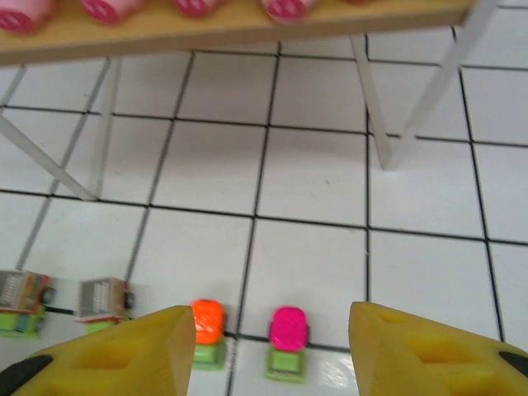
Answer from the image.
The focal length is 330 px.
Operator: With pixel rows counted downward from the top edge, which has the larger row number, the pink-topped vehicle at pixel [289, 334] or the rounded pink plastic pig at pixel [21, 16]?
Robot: the pink-topped vehicle
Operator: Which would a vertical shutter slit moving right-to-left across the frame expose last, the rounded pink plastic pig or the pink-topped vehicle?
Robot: the rounded pink plastic pig
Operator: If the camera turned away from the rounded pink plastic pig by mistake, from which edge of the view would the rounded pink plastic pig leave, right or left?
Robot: left
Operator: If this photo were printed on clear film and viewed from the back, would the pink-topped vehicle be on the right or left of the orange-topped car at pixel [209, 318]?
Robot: left
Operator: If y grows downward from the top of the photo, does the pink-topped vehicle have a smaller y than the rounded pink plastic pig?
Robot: no
